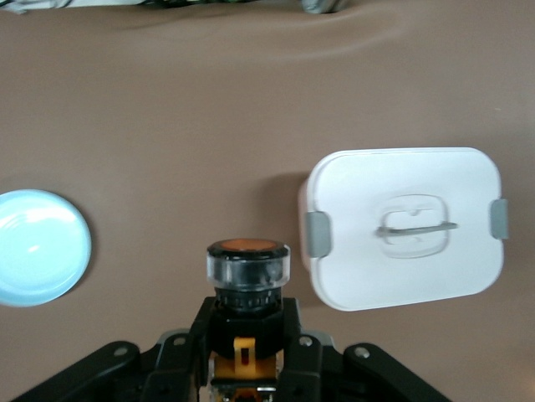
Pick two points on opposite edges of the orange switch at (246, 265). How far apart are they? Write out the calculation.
True size: about 3.4 cm
Edges: (206, 265), (289, 265)
Size in pixels = 289 - 206 = 83 px
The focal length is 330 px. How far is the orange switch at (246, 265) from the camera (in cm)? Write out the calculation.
Depth = focal length * true size / size in pixels = 330 * 3.4 / 83 = 13.5 cm
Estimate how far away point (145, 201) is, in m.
0.564
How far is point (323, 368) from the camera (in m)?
0.109
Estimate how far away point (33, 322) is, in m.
0.533
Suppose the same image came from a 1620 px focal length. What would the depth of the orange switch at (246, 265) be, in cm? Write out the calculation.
Depth = focal length * true size / size in pixels = 1620 * 3.4 / 83 = 66.4 cm
